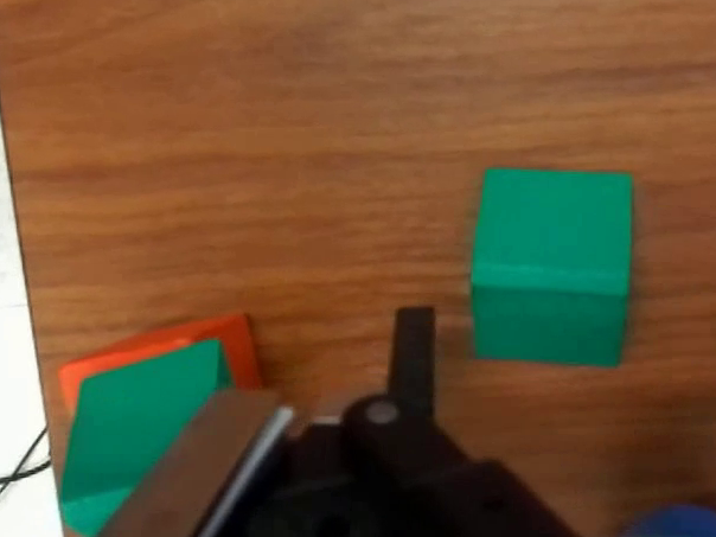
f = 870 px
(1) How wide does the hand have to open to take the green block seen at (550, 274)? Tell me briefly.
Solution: It measures about 3.1 centimeters.
